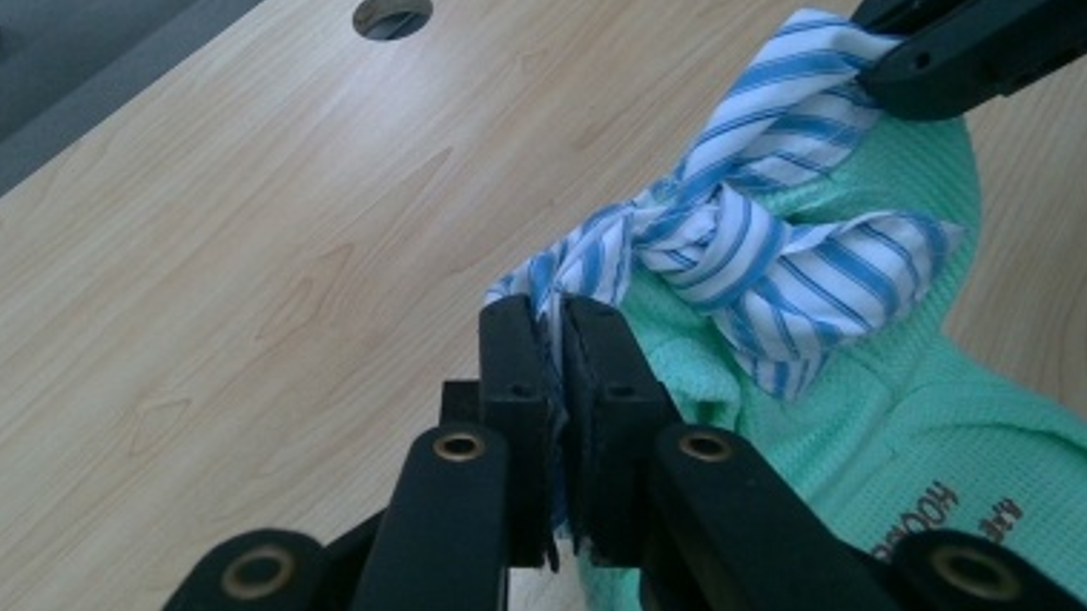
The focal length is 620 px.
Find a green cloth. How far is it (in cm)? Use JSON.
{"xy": [913, 446], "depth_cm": 21.0}
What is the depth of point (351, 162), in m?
0.319
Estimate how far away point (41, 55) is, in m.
1.317
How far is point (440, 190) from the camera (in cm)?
30.3
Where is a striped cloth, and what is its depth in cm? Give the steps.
Position in the image: (795, 285)
Edge pixels: (682, 161), (846, 342)
Size in the image = √((846 − 682)² + (342 − 161)²) = 244 px
True size ≈ 4.5 cm
Depth = focal length × true size ÷ size in the image = 620 × 4.5 ÷ 244 = 11.4 cm
